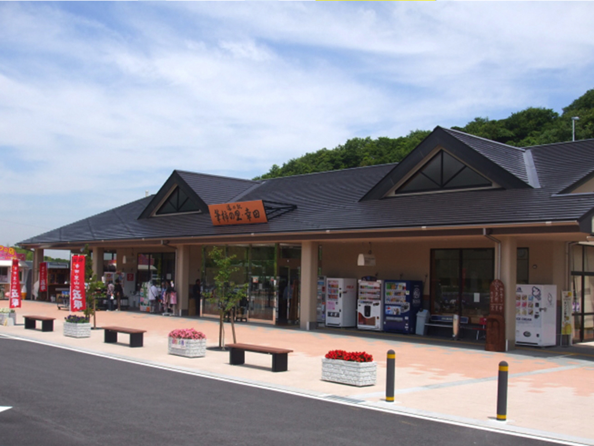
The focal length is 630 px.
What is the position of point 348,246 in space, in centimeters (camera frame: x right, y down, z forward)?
(199, 89, 2422)

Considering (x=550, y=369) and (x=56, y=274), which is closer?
(x=550, y=369)

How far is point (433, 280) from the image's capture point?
21.5 metres

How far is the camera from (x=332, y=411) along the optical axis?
30.8 ft

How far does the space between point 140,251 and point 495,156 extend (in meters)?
20.8

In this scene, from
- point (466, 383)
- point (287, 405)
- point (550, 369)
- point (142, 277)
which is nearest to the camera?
point (287, 405)

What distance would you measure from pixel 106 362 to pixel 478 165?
1204cm

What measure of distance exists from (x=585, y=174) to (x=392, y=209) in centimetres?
576

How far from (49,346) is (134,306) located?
55.8ft

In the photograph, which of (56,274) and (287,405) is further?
(56,274)

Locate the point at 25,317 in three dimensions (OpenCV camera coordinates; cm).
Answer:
(-915, 318, 2125)

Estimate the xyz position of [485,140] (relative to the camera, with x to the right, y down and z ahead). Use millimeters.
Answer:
(6358, -2775, 21188)

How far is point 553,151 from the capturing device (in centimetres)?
2073

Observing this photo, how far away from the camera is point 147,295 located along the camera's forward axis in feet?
100.0

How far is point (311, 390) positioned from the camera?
36.7 feet

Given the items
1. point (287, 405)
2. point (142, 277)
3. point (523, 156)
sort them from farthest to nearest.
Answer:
point (142, 277) > point (523, 156) > point (287, 405)

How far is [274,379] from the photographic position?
12.2 m

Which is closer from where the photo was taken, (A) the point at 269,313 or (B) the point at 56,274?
(A) the point at 269,313

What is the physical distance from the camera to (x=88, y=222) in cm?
3759

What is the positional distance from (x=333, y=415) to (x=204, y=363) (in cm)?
575

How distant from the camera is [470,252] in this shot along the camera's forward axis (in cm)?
2066

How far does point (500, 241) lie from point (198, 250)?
49.9 ft

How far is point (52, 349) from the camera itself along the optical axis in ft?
52.7
